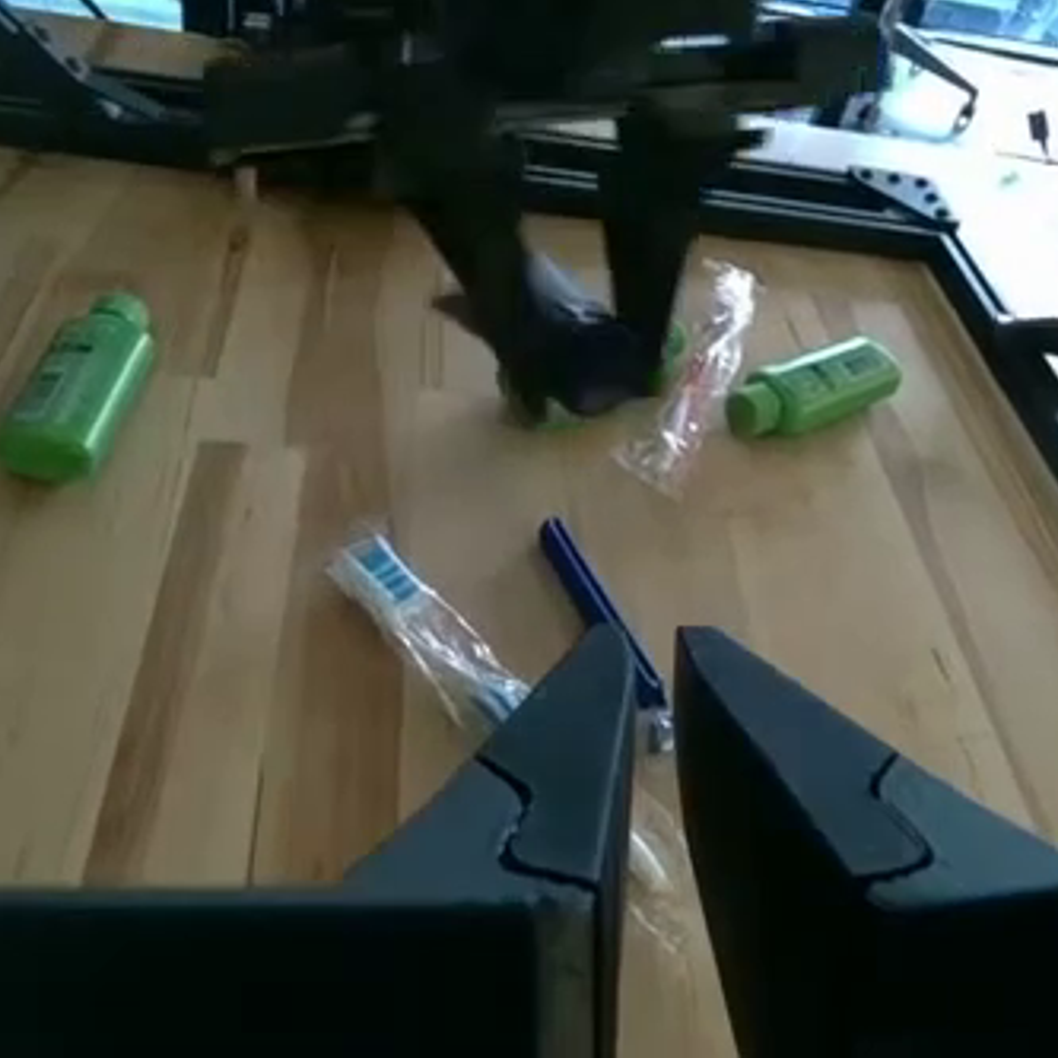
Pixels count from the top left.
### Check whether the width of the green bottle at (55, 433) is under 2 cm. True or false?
False

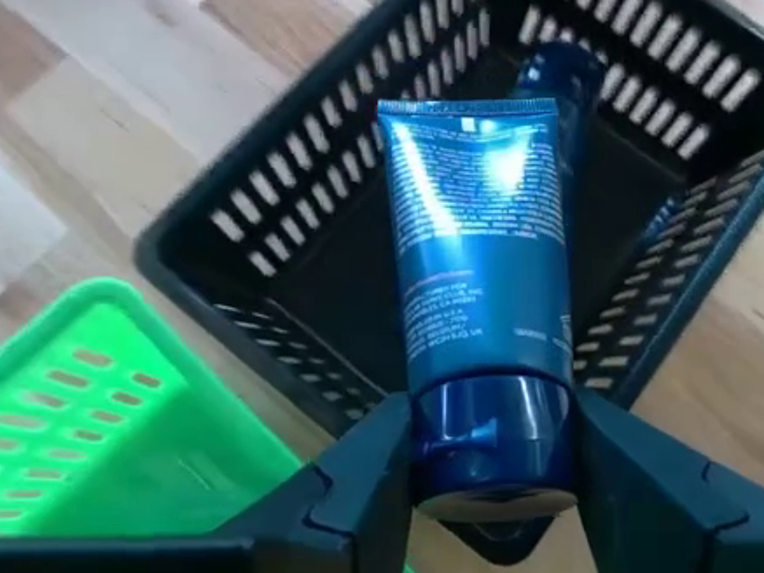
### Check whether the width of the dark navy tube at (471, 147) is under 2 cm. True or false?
False

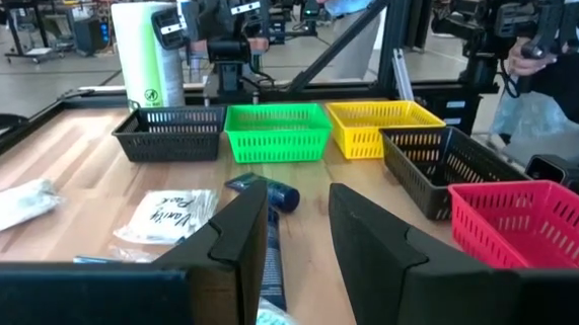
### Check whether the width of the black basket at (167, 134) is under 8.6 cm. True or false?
False

